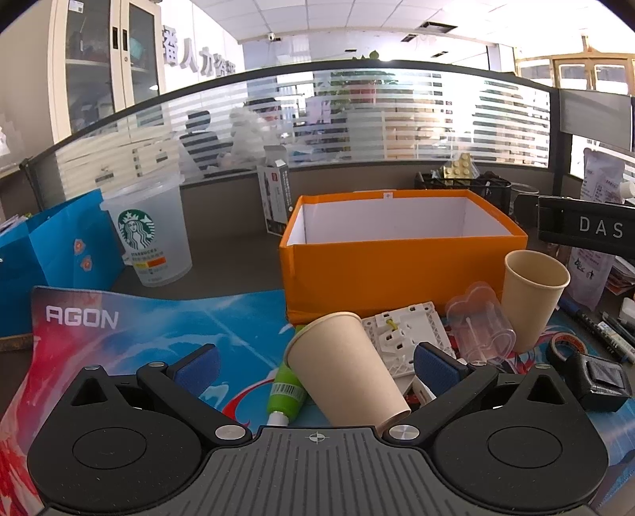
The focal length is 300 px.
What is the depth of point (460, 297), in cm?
30.1
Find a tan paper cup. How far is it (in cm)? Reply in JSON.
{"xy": [331, 355], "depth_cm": 20.9}
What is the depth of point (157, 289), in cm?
46.3
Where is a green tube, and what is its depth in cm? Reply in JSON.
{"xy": [287, 396], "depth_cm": 23.8}
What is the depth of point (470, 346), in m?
0.25
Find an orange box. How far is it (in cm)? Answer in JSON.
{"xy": [364, 253], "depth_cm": 29.6}
